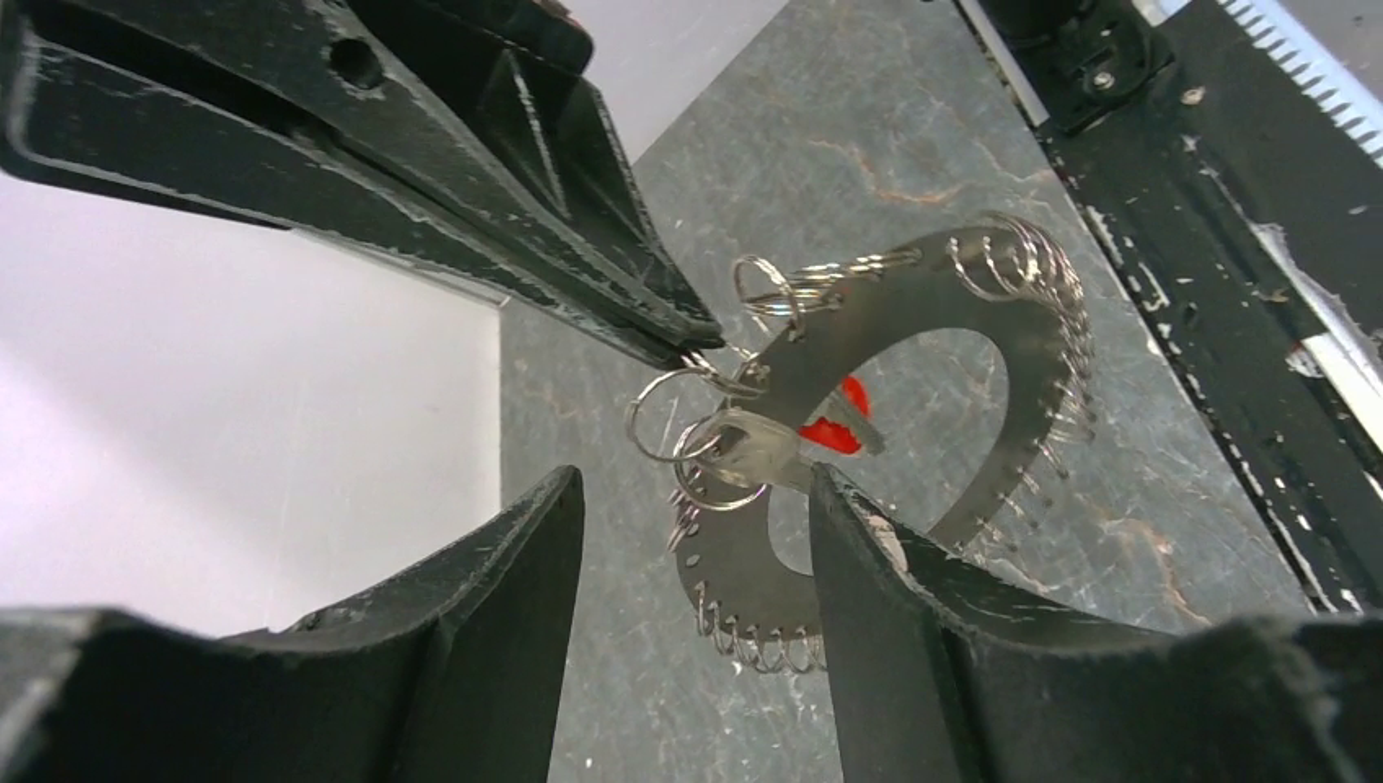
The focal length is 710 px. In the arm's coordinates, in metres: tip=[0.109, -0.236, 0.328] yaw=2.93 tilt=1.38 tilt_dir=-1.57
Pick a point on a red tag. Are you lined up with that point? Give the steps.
Red tag: pixel (827, 433)
Going straight down, the gripper lands at: (759, 498)
Gap right in the image ≈ 0.010 m
Gap up in the image ≈ 0.016 m
Image right, in the arm's axes = (cos(yaw), sin(yaw)) = (cos(2.93), sin(2.93)) = (-0.978, 0.210)
Image up, in the arm's axes = (-sin(yaw), cos(yaw)) = (-0.210, -0.978)
Move = gap right × image right + gap up × image up = 0.010 × (-0.978, 0.210) + 0.016 × (-0.210, -0.978) = (-0.013, -0.014) m
Target = tip + move = (0.109, -0.236) + (-0.013, -0.014) = (0.096, -0.250) m
Length of the move = √((-0.013)² + (-0.014)²) = 0.019 m
Lined up (within 0.02 m)? 0.019 < 0.02, so yes
